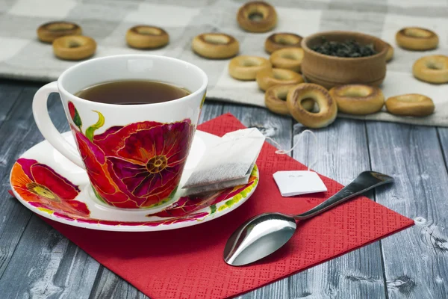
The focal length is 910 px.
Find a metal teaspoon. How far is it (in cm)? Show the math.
Location: (285, 225)
Opposite edges: (224, 256), (384, 174)
Size in pixels = sqrt((384 - 224)^2 + (256 - 174)^2) = 180 px
Actual size: about 10.7 cm
Depth = focal length * actual size / size in pixels = 910 * 10.7 / 180 = 54.1 cm
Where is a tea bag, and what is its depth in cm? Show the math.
Location: (226, 162)
Opposite edges: (187, 193), (262, 134)
Size in pixels = sqrt((262 - 187)^2 + (193 - 134)^2) = 95 px
Actual size: about 6.1 cm
Depth = focal length * actual size / size in pixels = 910 * 6.1 / 95 = 58.4 cm
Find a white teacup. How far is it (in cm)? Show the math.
Location: (127, 131)
Opposite edges: (43, 86), (185, 158)
Size in pixels = sqrt((185 - 43)^2 + (158 - 86)^2) = 159 px
Actual size: about 9.5 cm
Depth = focal length * actual size / size in pixels = 910 * 9.5 / 159 = 54.4 cm
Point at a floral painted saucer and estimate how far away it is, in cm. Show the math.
Location: (88, 211)
Opposite edges: (12, 187), (245, 200)
Size in pixels = sqrt((245 - 12)^2 + (200 - 187)^2) = 233 px
Actual size: about 14.3 cm
Depth = focal length * actual size / size in pixels = 910 * 14.3 / 233 = 55.8 cm
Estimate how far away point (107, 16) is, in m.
1.049
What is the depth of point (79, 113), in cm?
52.5
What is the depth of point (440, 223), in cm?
58.6
